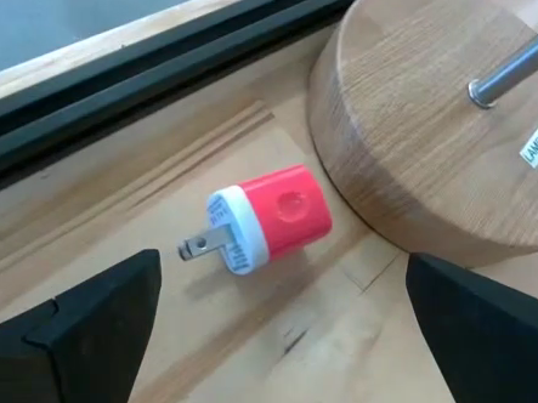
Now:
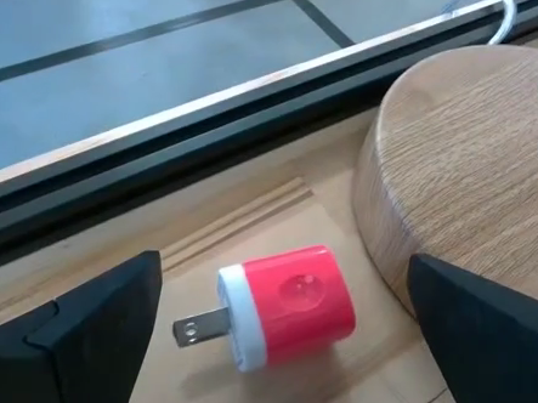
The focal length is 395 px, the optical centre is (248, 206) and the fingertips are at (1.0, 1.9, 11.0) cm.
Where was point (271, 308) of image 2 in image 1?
[270, 221]
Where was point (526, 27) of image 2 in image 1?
out of view
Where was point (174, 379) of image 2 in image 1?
[180, 286]
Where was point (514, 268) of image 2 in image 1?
[441, 177]
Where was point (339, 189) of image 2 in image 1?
[295, 112]
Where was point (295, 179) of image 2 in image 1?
[256, 101]
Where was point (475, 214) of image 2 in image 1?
[414, 134]
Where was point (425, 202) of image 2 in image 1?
[379, 125]
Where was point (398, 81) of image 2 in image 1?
[352, 9]
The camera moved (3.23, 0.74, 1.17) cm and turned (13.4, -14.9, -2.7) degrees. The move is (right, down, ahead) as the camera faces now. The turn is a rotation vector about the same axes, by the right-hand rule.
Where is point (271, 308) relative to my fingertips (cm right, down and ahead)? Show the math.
Same point in image 1: (270, 221)
Lens distortion: small
With the camera's turn undone = (270, 221) rotated by (-13.4, 14.9, 2.7) degrees = (377, 324)
Shift in x = 377 - 271 = 106 px
Pixels from centre = 377 - 248 = 129 px
Depth = (focal length * move right - pixels from centre * move ahead) / shift = (395 * 3.23 - 129 * 1.17) / 106 = (1275.85 - 150.93) / 106 = 1124.92 / 106 = 10.6 cm
Right of the camera = (x - centre x) * depth / focal length = (271 - 248) * 10.6 / 395 = 0.6 cm
Down from the camera = (y - centre y) * depth / focal length = (308 - 206) * 10.6 / 395 = 2.7 cm
From the fingertips = (right, down, depth) - fingertips = (0.6, 2.7, 10.6) - (1.0, 1.9, 11.0) = (-0.4, 0.8, -0.4) cm
Would closing now pinch that exact spot? yes
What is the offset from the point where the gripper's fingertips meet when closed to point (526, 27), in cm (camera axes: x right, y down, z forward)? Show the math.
Same point in image 1: out of view, so can't triangulate
Estimated depth: about 21.4 cm
Right of the camera: about 15.3 cm
Down from the camera: about -9.9 cm
From the fingertips = (right, down, depth) - fingertips = (15.3, -9.9, 21.4) - (1.0, 1.9, 11.0) = (14.3, -11.8, 10.4) cm
Would closing now pinch that exact spot? no
